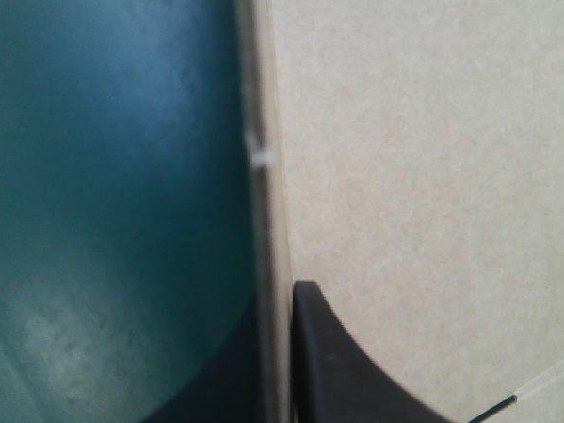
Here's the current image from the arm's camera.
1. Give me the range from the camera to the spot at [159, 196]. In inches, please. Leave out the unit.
8.5
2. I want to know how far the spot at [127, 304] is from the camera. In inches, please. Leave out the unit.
8.6
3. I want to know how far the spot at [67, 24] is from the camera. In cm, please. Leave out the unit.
20.2
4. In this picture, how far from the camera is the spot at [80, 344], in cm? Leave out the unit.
21.8
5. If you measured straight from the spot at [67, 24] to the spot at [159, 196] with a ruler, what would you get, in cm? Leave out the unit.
8.4
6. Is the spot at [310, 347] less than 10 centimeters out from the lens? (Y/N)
Y
